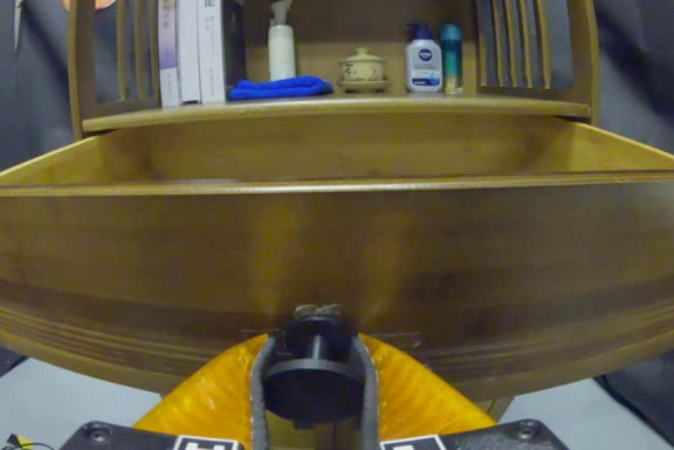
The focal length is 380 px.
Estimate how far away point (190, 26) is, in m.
0.47
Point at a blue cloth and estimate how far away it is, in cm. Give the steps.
Position in the image: (305, 86)
Opposite edges: (229, 90), (331, 84)
Span in pixels = sqrt((331 - 229)^2 + (90 - 84)^2) = 102 px
Real span ≈ 14.3 cm
Distance = focal length * real span / span in pixels = 380 * 14.3 / 102 = 53.3 cm
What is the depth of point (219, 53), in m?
0.48
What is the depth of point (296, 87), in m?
0.50
